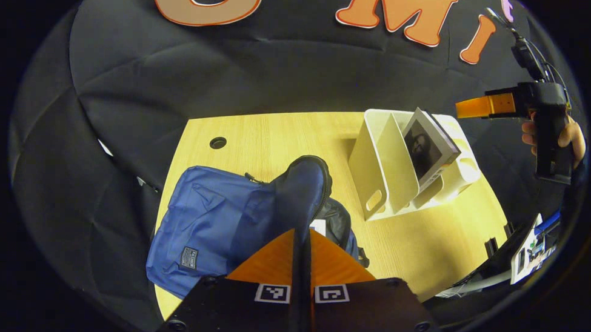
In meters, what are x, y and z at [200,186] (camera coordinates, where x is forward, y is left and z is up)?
(0.372, 0.199, -0.052)

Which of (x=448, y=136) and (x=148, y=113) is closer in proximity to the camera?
(x=448, y=136)

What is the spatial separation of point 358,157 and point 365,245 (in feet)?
0.844

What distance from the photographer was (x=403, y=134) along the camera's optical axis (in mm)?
463

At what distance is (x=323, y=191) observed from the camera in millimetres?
165

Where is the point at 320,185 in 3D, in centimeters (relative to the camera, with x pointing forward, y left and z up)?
(16.6, -2.2, -1.9)

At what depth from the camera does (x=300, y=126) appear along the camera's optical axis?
664mm

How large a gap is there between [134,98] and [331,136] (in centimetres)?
67.9

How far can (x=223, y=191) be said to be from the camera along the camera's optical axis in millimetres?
386

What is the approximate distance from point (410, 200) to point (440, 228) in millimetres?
204

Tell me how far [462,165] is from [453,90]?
433mm

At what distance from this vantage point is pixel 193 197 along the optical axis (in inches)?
14.04

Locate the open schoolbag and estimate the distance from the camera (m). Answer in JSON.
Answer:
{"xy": [213, 222], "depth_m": 0.349}

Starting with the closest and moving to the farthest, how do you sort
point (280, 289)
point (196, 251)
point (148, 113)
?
point (280, 289), point (196, 251), point (148, 113)

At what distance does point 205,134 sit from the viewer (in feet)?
2.051

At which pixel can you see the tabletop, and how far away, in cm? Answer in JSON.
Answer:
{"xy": [273, 137], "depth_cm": 62.3}

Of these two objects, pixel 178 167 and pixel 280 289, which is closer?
pixel 280 289

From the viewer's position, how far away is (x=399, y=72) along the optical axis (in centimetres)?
52.0

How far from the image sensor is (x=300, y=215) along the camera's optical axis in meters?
0.155
